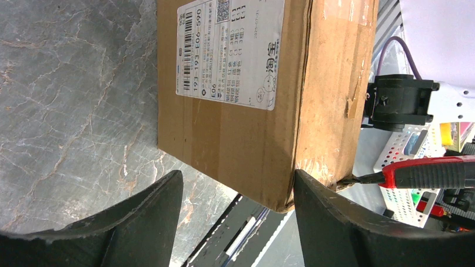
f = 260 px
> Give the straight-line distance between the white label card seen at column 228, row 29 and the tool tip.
I'd put it at 90 mm.
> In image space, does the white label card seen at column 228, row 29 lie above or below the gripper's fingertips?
The white label card seen at column 228, row 29 appears above the gripper's fingertips in the shot.
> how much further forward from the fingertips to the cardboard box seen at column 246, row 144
The cardboard box seen at column 246, row 144: 18 mm.
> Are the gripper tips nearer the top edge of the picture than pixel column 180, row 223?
Yes.
